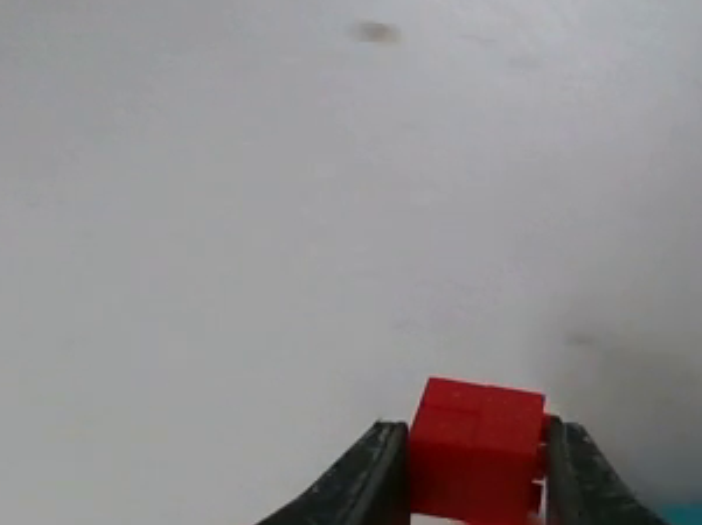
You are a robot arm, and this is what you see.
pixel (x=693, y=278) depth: 16.0 centimeters
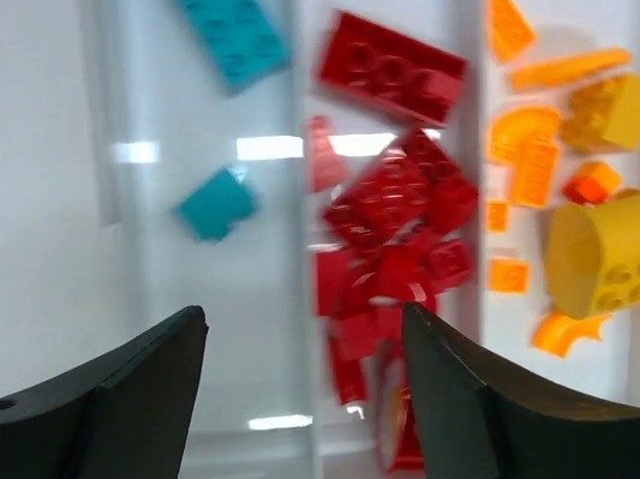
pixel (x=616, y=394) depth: 26.6 centimeters
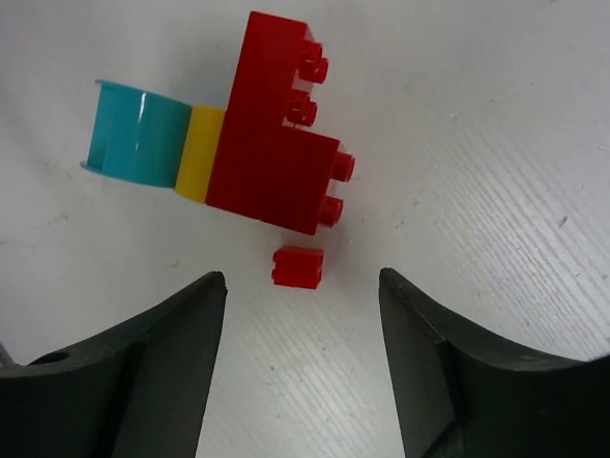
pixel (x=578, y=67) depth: 16.4 centimeters
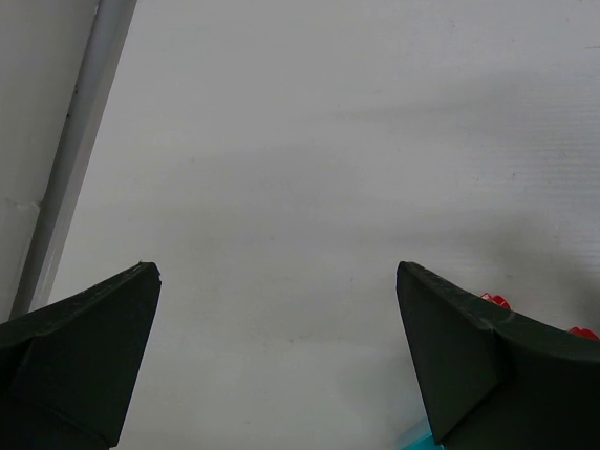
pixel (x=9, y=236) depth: 37.8 centimeters
